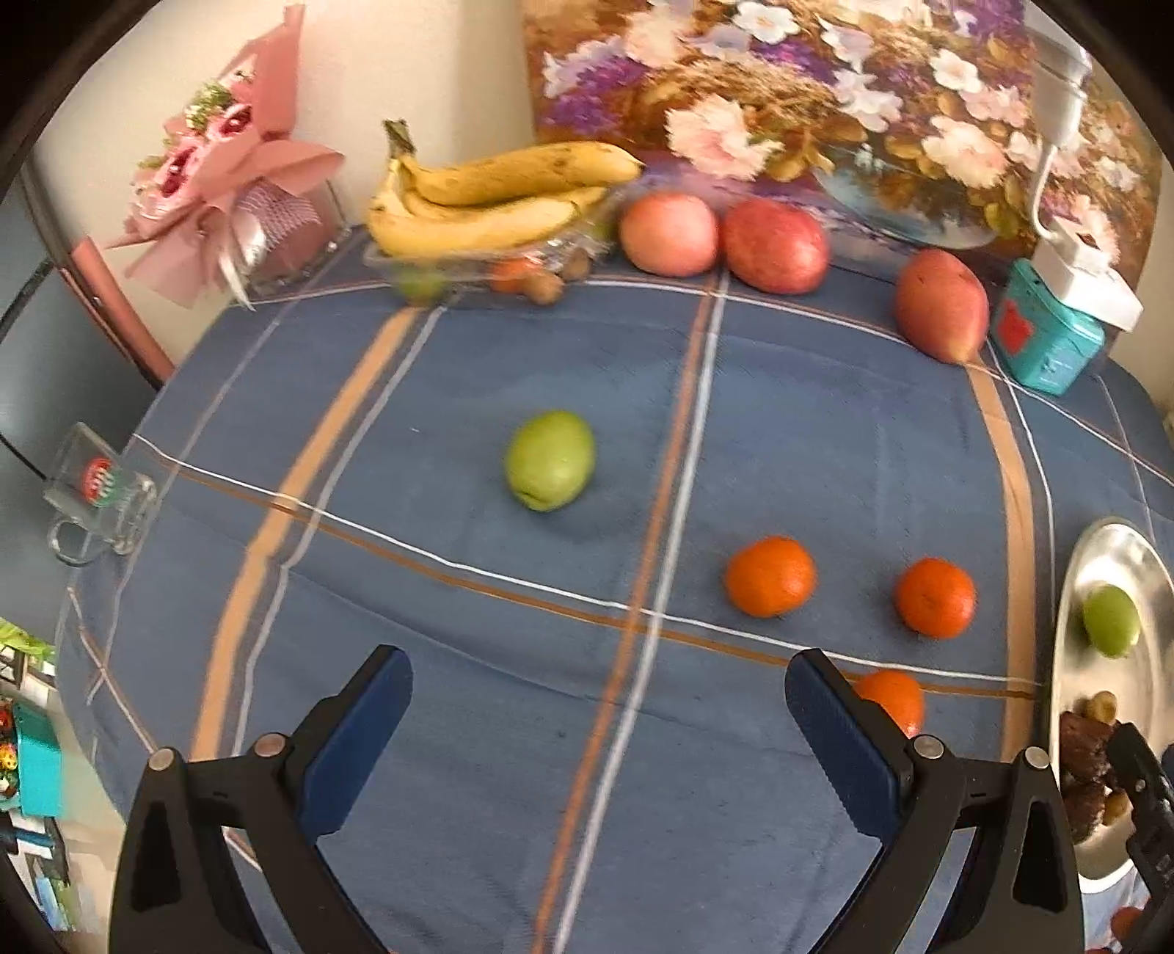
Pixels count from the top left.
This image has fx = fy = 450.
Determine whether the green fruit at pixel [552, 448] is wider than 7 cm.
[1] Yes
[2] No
[2]
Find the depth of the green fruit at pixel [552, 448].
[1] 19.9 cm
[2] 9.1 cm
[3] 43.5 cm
[1]
